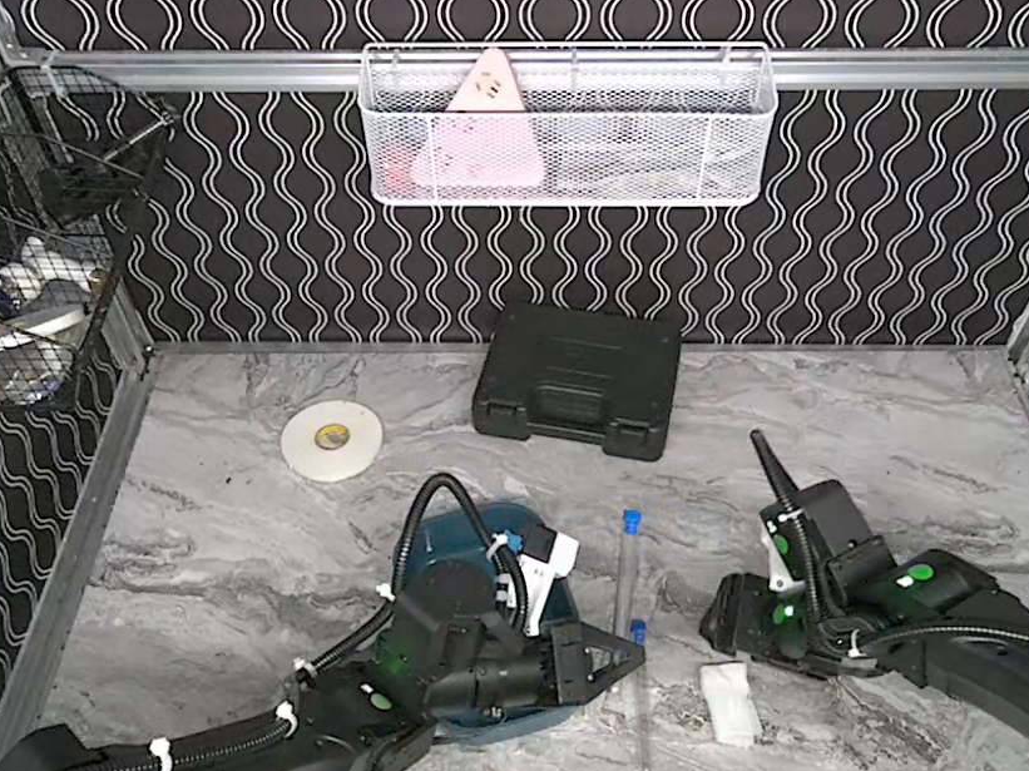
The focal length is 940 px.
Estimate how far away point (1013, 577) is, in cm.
102.3
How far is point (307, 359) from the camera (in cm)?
122.1
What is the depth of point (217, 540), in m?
1.049
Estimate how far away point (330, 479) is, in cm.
109.6
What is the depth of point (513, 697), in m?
0.714
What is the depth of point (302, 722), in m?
0.590
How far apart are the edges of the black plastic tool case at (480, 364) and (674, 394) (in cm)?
23.7
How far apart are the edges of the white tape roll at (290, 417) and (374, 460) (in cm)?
11.8
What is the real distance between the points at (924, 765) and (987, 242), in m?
0.635
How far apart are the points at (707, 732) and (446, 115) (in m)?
0.656
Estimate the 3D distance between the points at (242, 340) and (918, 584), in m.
0.953
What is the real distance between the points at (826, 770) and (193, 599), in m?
0.668
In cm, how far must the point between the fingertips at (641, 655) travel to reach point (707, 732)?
17.4
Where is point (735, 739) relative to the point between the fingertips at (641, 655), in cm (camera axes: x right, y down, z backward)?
10.4, 10.7, -11.8
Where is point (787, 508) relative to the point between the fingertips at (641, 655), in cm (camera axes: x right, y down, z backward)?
9.1, -13.1, 11.8
